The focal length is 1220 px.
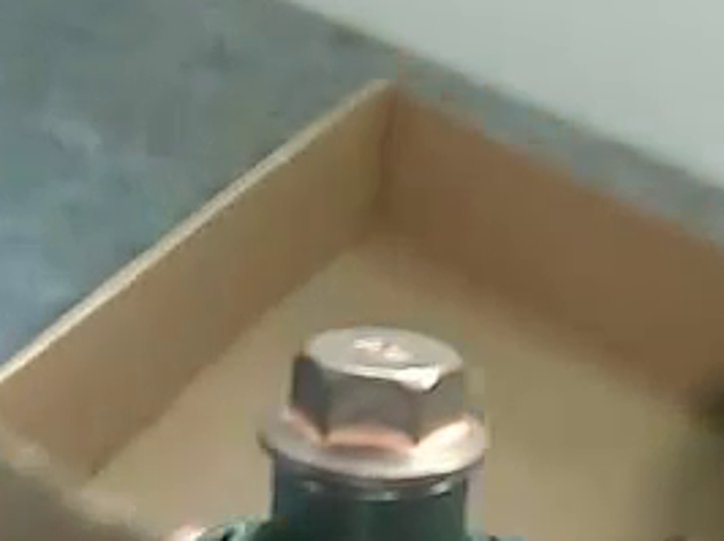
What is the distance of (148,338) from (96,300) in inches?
1.02

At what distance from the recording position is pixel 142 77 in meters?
0.423

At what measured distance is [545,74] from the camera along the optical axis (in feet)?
1.424

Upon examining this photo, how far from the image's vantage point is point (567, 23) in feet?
1.375

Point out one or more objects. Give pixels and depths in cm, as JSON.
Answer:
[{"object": "copper-coloured hex bolt", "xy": [374, 409], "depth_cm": 10.7}]

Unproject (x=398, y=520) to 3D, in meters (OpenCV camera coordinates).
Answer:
(0.003, 0.022, 0.108)

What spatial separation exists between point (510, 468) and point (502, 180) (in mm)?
79

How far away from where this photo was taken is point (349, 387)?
0.107 metres

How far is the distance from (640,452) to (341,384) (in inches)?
8.93

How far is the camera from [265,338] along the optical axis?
33.2 cm

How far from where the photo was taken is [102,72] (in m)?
0.423

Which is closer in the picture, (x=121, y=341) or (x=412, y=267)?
(x=121, y=341)

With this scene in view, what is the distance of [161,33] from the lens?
44.5 centimetres

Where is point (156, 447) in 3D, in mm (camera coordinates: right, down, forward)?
(-50, 43, 300)

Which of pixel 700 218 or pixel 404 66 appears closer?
pixel 700 218

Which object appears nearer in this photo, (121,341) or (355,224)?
(121,341)

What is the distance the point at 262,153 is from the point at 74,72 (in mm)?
73

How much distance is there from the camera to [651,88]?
1.362 feet
